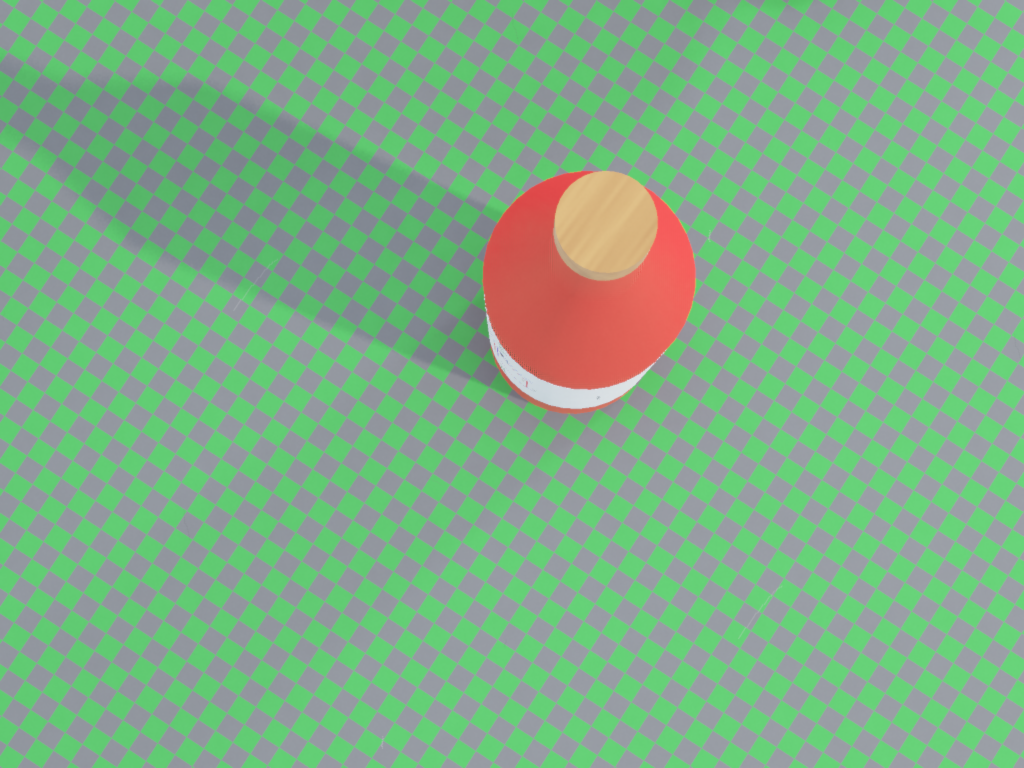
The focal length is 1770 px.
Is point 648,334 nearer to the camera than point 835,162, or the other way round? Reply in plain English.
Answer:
Closer: point 648,334
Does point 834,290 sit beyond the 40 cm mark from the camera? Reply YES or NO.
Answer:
YES.
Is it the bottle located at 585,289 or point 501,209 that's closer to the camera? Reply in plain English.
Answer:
The bottle located at 585,289 sits closer.
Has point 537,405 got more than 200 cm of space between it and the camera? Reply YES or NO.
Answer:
NO.
